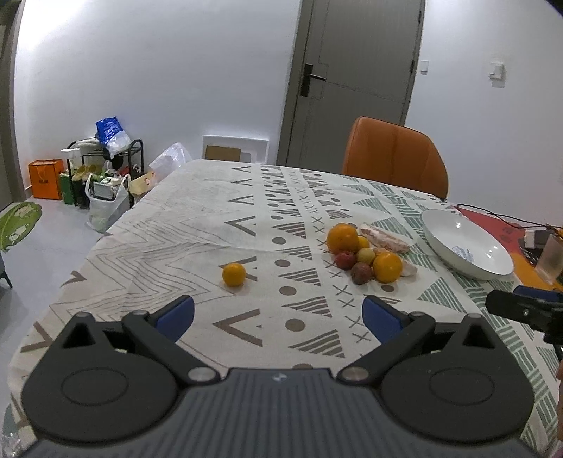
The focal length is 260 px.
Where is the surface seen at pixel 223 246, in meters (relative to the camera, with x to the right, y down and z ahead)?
(-0.068, 0.013, 0.317)

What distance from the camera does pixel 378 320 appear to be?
0.118 m

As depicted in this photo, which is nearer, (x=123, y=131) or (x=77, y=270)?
(x=77, y=270)

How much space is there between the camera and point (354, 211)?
446 mm

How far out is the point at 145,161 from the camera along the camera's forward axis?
1.721 metres

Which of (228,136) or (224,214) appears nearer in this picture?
(224,214)

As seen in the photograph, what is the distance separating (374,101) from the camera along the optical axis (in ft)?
5.197

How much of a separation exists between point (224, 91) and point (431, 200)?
1.474 m

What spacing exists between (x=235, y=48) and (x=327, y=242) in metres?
1.637

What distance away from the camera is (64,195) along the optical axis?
160.2cm

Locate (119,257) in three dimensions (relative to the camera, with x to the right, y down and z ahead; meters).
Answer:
(-0.186, 0.025, 0.264)

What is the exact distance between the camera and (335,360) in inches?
7.96

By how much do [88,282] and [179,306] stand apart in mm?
187

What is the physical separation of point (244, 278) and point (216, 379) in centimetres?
21.0

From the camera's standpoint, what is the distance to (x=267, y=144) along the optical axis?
171.7cm

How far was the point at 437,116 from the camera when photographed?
1269 mm

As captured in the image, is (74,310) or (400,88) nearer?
(74,310)

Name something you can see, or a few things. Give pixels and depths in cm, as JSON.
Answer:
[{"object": "tabletop", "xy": [197, 226], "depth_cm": 34.3}]
